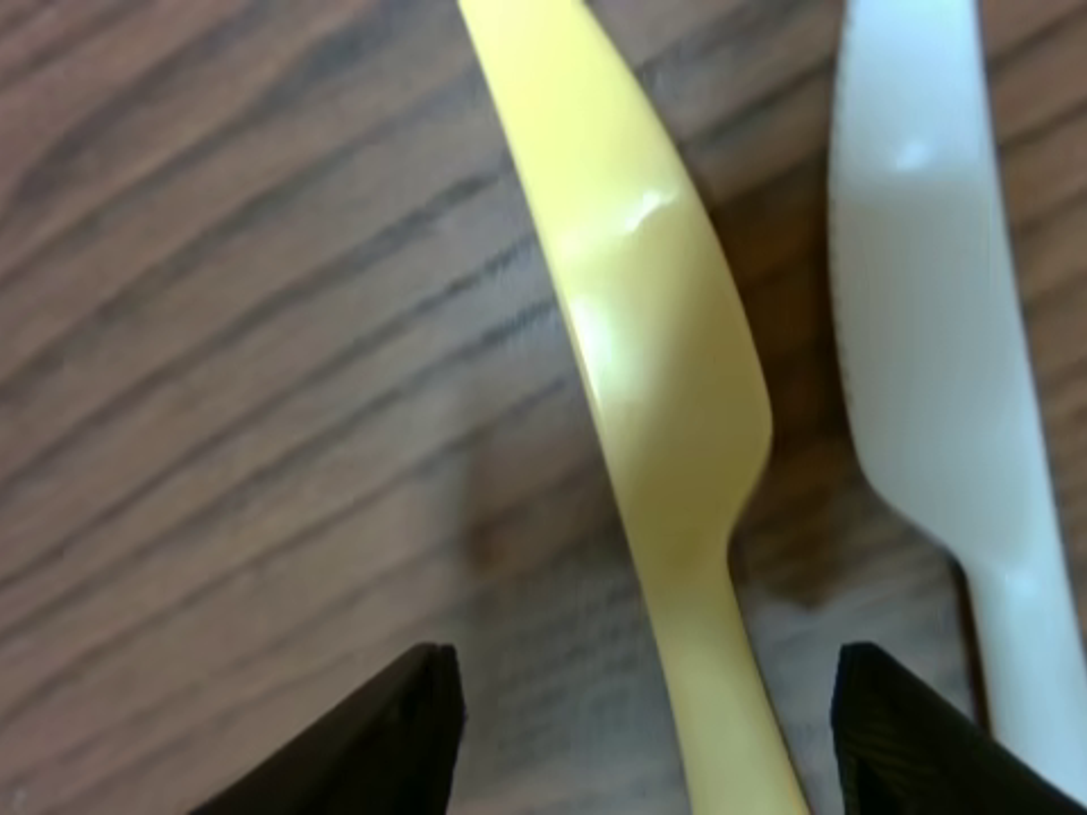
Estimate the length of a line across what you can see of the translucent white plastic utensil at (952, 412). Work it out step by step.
True size ≈ 2.5 cm
Endpoints: (852, 432), (1037, 397)
Size in the image = √((1037 − 852)² + (432 − 397)²) = 188 px
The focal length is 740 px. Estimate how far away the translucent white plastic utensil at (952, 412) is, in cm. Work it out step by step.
Distance from the camera = focal length × true size ÷ size in the image = 740 × 2.5 ÷ 188 = 9.8 cm
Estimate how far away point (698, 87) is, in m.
0.091
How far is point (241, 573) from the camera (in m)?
0.112
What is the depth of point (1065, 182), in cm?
9.2
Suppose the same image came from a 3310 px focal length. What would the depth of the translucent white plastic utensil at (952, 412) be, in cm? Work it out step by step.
Distance from the camera = focal length × true size ÷ size in the image = 3310 × 2.5 ÷ 188 = 44.0 cm
